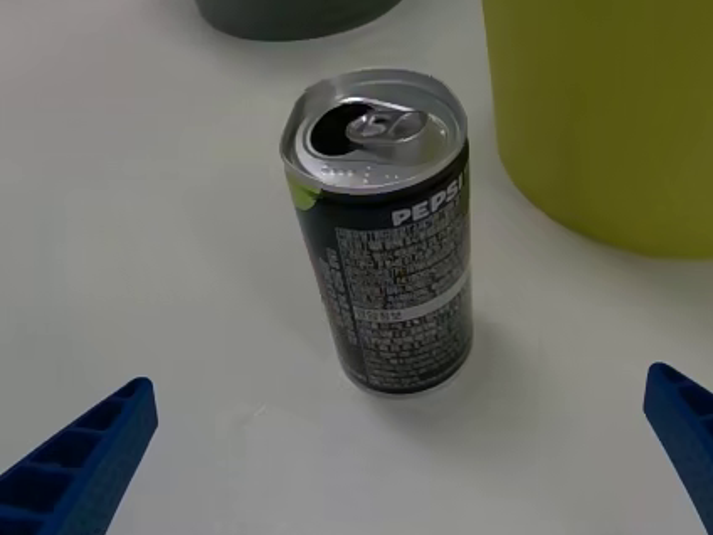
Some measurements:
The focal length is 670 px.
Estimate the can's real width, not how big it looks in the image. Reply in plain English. Roughly 2.0 in.
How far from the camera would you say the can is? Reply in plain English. Roughly 6.8 in from the viewpoint.
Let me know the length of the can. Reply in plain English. close to 4.3 in
